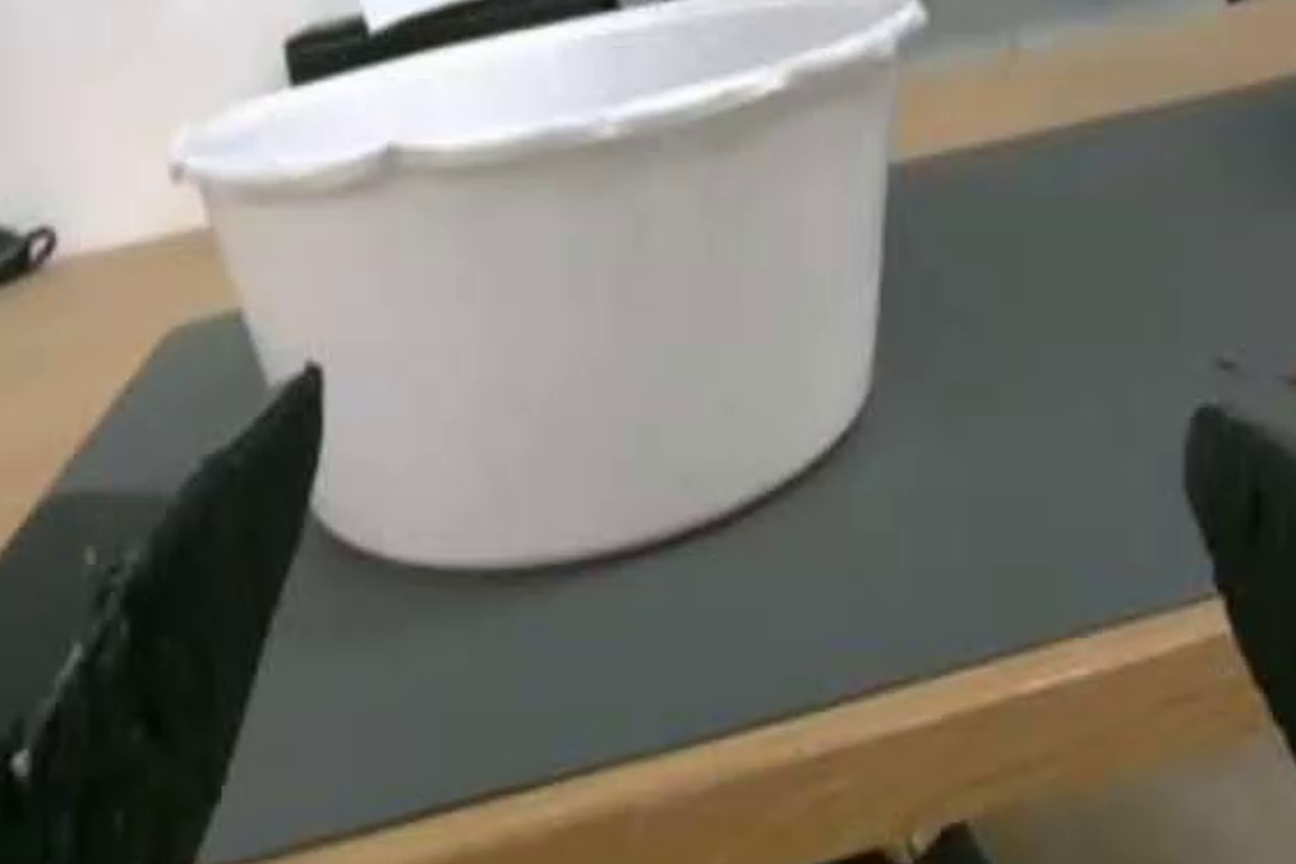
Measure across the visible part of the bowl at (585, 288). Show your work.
Actual span ≈ 18.2 cm
Edges: (258, 361), (884, 222)
Apparent span = √((884 − 258)² + (361 − 222)²) = 641 px
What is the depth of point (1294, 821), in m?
1.355
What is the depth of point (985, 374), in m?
0.378
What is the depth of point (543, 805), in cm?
24.3
